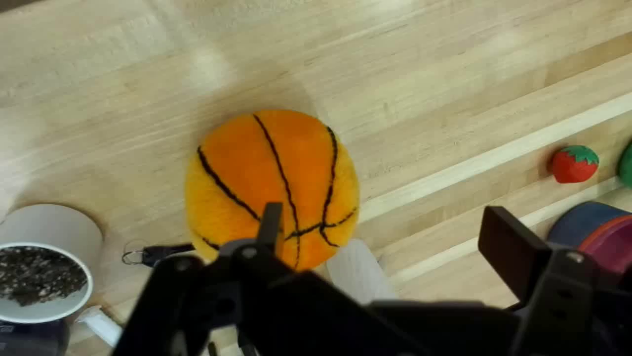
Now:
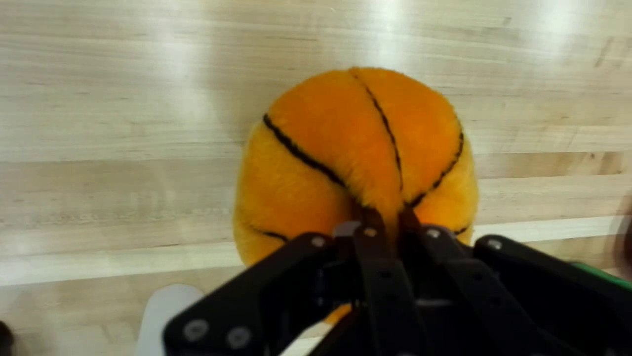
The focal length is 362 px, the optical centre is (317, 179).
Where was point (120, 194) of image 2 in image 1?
hidden
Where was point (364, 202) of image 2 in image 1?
moved
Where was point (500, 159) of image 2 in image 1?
[574, 59]
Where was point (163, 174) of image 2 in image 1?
hidden
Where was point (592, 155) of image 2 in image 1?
out of view
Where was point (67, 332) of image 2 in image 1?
hidden
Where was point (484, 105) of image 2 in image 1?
[552, 19]
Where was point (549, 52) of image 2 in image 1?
out of view
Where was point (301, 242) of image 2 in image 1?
on the gripper
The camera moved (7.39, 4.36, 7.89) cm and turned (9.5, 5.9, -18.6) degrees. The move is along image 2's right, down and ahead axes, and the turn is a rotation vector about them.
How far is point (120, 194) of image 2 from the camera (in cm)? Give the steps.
Same point in image 1: hidden, so can't triangulate
Estimated depth ≈ 26.9 cm
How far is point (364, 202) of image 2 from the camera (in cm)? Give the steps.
Same point in image 1: it moved, so can't triangulate
Estimated depth ≈ 14.7 cm
